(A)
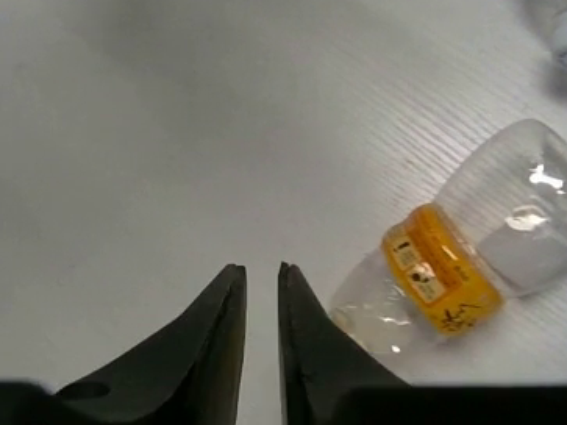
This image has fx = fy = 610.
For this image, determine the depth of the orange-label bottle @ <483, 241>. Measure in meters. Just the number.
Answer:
0.271
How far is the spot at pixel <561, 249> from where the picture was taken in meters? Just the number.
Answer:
0.249
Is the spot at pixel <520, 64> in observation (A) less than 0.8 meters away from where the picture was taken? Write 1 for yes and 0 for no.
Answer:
1
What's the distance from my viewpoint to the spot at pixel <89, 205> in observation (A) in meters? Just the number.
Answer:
0.367
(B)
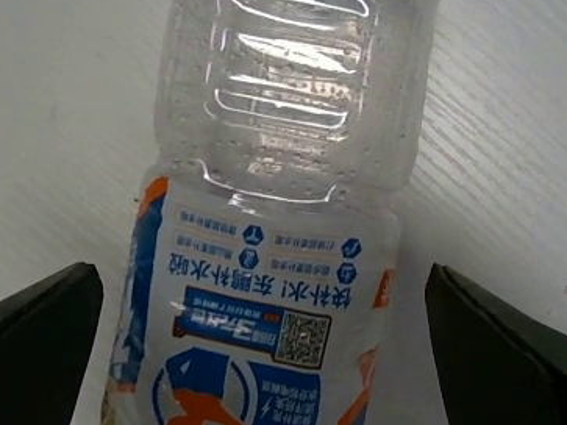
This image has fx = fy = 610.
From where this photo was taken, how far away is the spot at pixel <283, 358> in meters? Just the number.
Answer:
0.134
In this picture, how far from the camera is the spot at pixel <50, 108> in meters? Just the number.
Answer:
0.201
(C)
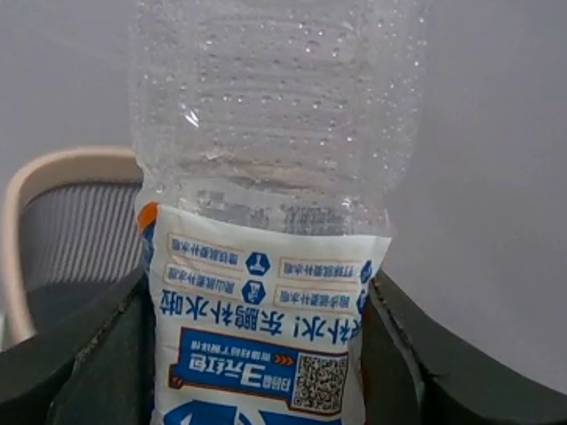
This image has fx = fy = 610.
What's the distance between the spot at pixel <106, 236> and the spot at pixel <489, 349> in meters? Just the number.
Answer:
0.320
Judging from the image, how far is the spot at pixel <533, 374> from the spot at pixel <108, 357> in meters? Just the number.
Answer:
0.428
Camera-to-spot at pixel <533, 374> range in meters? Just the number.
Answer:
0.453
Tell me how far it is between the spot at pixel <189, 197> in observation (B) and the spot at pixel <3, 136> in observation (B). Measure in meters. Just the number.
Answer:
0.103
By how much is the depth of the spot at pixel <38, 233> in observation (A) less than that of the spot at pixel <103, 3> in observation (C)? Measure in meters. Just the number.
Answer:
0.207
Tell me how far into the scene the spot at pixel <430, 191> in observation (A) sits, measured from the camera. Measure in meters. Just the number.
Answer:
0.308
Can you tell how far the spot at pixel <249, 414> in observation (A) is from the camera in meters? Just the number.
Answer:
0.312
